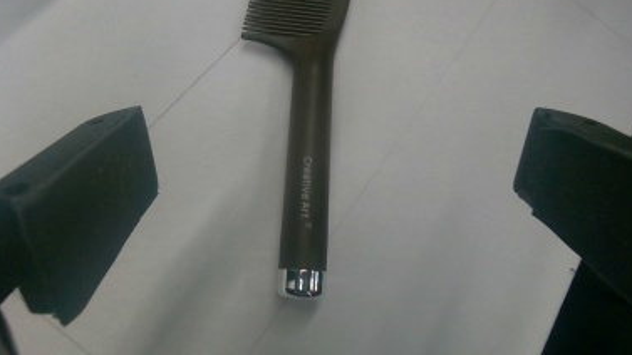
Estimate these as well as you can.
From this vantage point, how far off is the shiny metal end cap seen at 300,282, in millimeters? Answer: approx. 138 mm
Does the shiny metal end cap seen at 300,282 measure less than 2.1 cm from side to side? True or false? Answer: true
